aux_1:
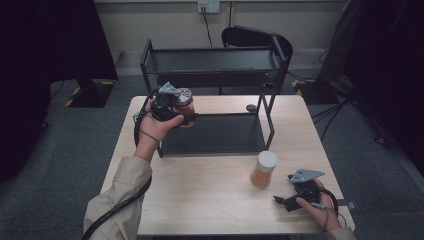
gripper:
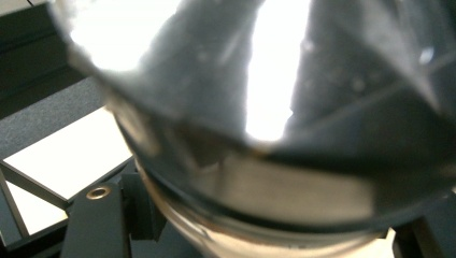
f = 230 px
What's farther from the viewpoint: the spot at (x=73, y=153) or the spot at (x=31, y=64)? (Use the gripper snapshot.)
the spot at (x=73, y=153)
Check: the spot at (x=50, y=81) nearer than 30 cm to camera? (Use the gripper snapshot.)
yep
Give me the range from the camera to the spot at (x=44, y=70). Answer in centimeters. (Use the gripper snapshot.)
16.6 cm
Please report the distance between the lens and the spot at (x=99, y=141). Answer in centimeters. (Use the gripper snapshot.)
36.9 cm
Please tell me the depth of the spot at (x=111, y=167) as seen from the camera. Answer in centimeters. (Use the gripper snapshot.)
34.1 cm
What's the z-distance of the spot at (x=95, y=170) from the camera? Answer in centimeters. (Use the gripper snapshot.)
33.7 cm
